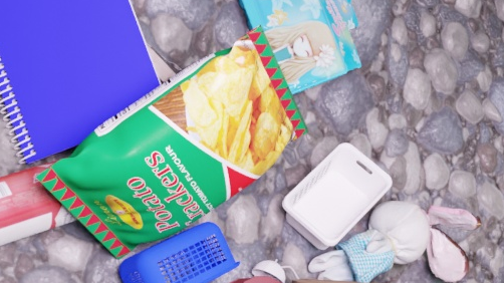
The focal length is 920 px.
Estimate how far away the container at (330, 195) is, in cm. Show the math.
Endpoints: (370, 158), (298, 232)
True size ≈ 12.5 cm
Size in the image = √((370 - 298)² + (232 - 158)²) = 103 px
Depth = focal length · true size / size in the image = 920 · 12.5 / 103 = 111.7 cm
